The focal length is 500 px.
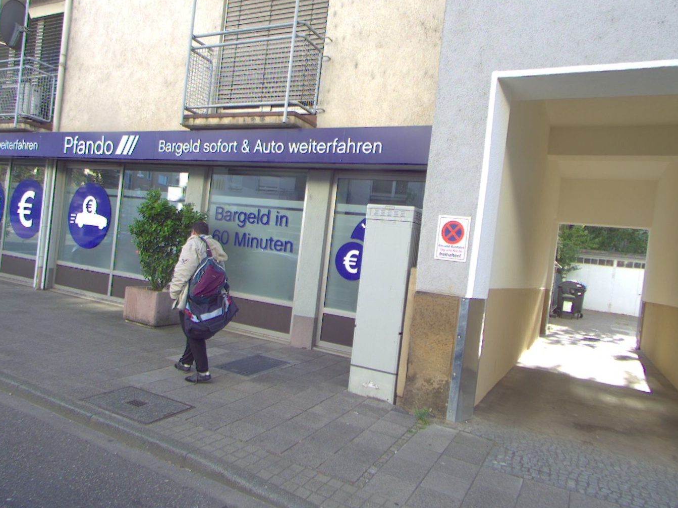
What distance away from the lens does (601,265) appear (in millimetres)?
26968

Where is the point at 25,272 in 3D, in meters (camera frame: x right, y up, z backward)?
(-6.36, -0.37, -9.88)

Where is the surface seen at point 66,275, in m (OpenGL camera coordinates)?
(-5.19, -0.40, -9.31)

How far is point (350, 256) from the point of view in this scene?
677 centimetres

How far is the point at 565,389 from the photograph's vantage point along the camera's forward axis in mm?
6807

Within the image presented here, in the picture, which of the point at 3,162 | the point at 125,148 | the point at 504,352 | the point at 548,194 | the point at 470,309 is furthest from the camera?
the point at 3,162

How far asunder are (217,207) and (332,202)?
204cm

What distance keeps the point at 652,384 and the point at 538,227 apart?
305 centimetres

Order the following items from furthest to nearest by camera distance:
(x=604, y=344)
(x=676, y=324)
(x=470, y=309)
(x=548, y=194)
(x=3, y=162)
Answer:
1. (x=604, y=344)
2. (x=3, y=162)
3. (x=548, y=194)
4. (x=676, y=324)
5. (x=470, y=309)

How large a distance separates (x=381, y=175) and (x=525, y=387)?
10.7 ft

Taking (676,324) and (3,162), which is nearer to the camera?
(676,324)

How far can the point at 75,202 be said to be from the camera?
30.7ft

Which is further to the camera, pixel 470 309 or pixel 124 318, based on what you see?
pixel 124 318

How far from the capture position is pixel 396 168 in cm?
625

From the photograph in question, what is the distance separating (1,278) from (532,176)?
10533mm

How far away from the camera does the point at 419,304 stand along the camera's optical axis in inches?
187

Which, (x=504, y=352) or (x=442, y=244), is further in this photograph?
(x=504, y=352)

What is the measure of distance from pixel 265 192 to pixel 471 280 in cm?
610

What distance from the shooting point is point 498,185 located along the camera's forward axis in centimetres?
477

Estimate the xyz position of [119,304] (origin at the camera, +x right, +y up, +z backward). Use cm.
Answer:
(-390, -86, -868)

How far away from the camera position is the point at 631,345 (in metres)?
13.8

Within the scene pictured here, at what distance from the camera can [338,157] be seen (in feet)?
20.6

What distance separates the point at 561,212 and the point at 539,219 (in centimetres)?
514
